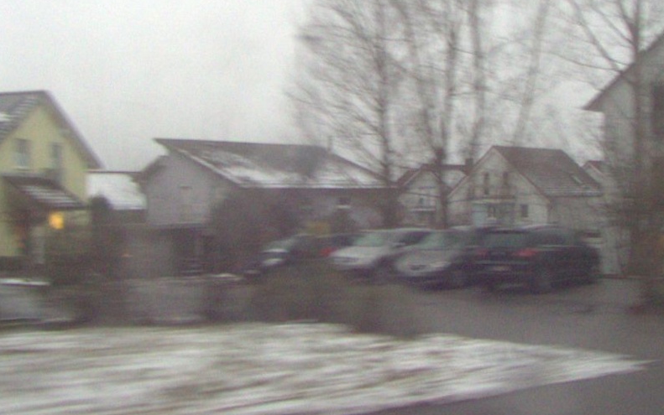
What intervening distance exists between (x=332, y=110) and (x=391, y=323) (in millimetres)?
21490

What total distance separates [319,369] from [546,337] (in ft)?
16.0

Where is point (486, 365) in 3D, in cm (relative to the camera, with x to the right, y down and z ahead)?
(172, 170, 932)

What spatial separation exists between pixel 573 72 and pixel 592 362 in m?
21.3

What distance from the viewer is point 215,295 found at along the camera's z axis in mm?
13285

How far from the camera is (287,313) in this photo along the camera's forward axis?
12550 mm

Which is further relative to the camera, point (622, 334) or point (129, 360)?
point (622, 334)

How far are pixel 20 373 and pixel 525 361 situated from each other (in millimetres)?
5510

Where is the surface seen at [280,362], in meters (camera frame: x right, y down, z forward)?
(-0.52, 1.50, 8.34)

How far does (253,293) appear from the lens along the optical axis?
12.7 m

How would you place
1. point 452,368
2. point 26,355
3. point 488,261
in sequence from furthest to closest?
point 488,261 → point 452,368 → point 26,355

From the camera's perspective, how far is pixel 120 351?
303 inches

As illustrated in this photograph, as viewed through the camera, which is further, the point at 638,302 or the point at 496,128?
the point at 496,128

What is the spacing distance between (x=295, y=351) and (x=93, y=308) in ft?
17.6

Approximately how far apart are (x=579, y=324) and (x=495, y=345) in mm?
4025

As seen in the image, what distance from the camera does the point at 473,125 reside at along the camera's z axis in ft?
90.3

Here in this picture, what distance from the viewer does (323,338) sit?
32.3ft

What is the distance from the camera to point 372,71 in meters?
33.0

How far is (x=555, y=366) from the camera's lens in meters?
8.79

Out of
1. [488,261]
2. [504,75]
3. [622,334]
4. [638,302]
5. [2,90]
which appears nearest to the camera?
[622,334]

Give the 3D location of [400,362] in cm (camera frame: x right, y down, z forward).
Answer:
(76, 166, 926)

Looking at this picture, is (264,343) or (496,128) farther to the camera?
(496,128)

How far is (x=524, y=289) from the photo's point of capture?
2161cm
